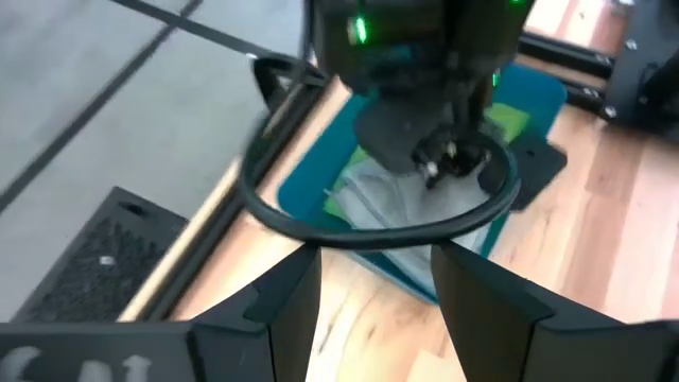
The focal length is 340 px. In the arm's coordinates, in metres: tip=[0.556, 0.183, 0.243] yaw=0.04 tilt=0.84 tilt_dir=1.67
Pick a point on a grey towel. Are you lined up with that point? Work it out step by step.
Grey towel: pixel (385, 201)
Spot straight below the gripper: (374, 254)
Error right in the image ≈ 0.018 m
Error up in the image ≈ 0.114 m
Image right, in the arm's axes = (cos(yaw), sin(yaw)) = (cos(0.04), sin(0.04)) = (0.999, 0.040)
Image up, in the arm's axes = (-sin(yaw), cos(yaw)) = (-0.040, 0.999)
Move = error right × image right + error up × image up = 0.018 × (0.999, 0.040) + 0.114 × (-0.040, 0.999) = (0.013, 0.115) m
Goal = tip + move = (0.556, 0.183) + (0.013, 0.115) = (0.569, 0.298) m
Length of the move = √(0.013² + 0.115²) = 0.116 m
Lined up (within 0.02 m)? 0.116 ≥ 0.02, so no
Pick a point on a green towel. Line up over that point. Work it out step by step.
Green towel: pixel (510, 118)
Spot straight below the gripper: (374, 254)
Error right in the image ≈ 0.161 m
Error up in the image ≈ 0.217 m
Image right, in the arm's axes = (cos(yaw), sin(yaw)) = (cos(0.04), sin(0.04)) = (0.999, 0.040)
Image up, in the arm's axes = (-sin(yaw), cos(yaw)) = (-0.040, 0.999)
Move = error right × image right + error up × image up = 0.161 × (0.999, 0.040) + 0.217 × (-0.040, 0.999) = (0.152, 0.223) m
Goal = tip + move = (0.556, 0.183) + (0.152, 0.223) = (0.708, 0.406) m
Length of the move = √(0.152² + 0.223²) = 0.270 m
Lined up before the move (within 0.02 m)? 0.270 ≥ 0.02, so no
